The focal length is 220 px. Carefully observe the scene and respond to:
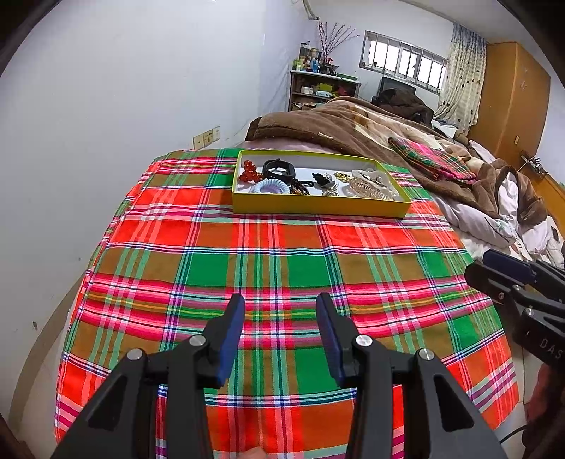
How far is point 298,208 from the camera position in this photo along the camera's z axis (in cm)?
28.9

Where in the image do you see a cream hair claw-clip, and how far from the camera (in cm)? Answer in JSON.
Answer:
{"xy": [371, 185], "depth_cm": 31.3}

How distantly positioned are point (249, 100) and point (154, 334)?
1.67m

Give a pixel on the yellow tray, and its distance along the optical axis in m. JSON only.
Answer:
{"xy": [318, 207], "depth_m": 0.288}

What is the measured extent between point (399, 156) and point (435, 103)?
84.21 inches

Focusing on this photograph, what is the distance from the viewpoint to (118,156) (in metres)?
0.64

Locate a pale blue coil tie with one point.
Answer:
(270,186)

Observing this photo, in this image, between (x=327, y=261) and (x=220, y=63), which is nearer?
(x=327, y=261)

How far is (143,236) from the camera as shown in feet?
0.79

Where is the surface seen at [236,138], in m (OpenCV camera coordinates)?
(-0.311, -0.765, 1.440)

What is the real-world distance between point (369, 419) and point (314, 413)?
0.403ft

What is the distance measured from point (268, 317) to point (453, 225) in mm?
624

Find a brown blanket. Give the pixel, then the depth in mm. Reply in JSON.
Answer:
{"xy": [353, 124], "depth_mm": 682}

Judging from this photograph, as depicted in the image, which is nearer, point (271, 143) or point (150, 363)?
point (150, 363)

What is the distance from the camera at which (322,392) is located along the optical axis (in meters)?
0.14

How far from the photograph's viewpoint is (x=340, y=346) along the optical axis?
0.07 metres

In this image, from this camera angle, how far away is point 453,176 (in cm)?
57.4

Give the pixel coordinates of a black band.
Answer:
(279,168)

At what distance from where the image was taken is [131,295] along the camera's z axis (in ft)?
0.61

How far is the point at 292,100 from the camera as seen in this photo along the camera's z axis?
2.05 meters

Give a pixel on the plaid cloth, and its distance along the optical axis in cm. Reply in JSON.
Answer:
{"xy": [275, 261], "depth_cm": 23.7}

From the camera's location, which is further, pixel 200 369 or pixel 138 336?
pixel 138 336

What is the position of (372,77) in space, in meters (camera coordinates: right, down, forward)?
(1.080, -1.923, 1.801)
